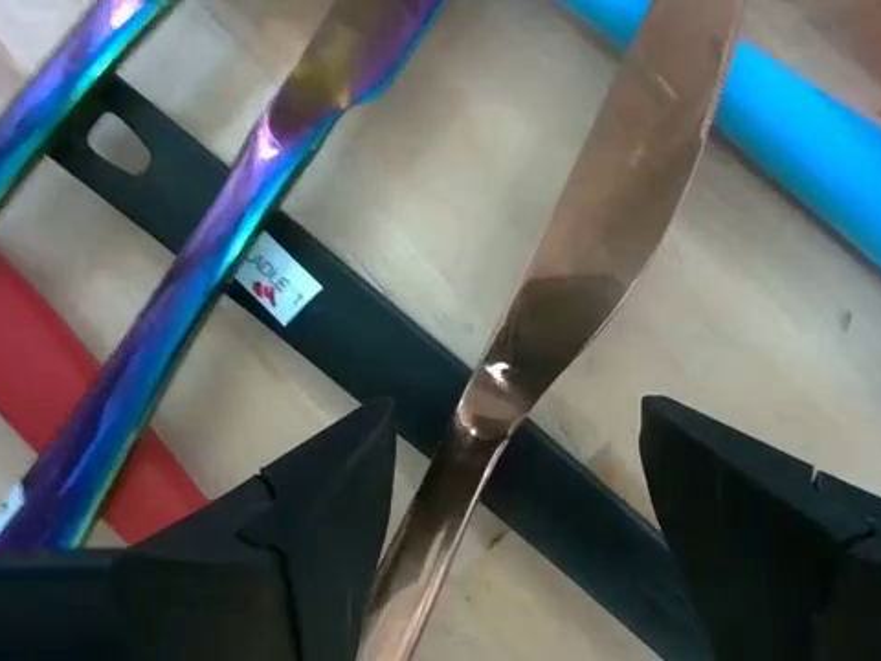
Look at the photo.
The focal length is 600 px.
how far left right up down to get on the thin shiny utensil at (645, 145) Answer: 1.8 centimetres right / 5.0 centimetres up
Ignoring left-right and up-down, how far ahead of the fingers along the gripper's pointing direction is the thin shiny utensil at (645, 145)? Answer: 1.0 centimetres
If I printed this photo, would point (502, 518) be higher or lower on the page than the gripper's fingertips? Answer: lower
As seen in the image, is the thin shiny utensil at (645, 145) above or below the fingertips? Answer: above
